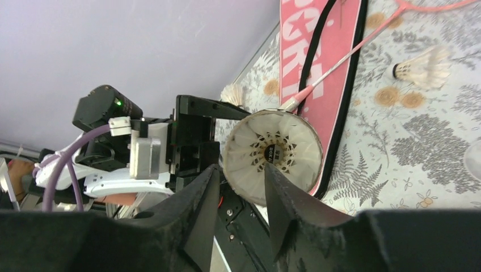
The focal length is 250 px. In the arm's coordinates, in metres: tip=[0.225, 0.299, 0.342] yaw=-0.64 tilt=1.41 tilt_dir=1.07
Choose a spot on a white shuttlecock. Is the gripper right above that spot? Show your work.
White shuttlecock: pixel (273, 152)
Going straight down, the gripper lands at: (385, 226)
Error right in the picture: about 0.000 m
Error up in the picture: about 0.023 m
Picture right, in the arm's axes = (cos(yaw), sin(yaw)) = (cos(-0.64), sin(-0.64)) = (0.802, -0.597)
Picture up, in the arm's axes = (-sin(yaw), cos(yaw)) = (0.597, 0.802)
Move = error right * picture right + error up * picture up = 0.000 * (0.802, -0.597) + 0.023 * (0.597, 0.802) = (0.014, 0.018) m
Target = tip + move = (0.225, 0.299) + (0.014, 0.018) = (0.239, 0.317) m
Distance to move = sqrt(0.014^2 + 0.018^2) = 0.023 m
Lined up (within 0.02 m)? 0.023 >= 0.02, so no
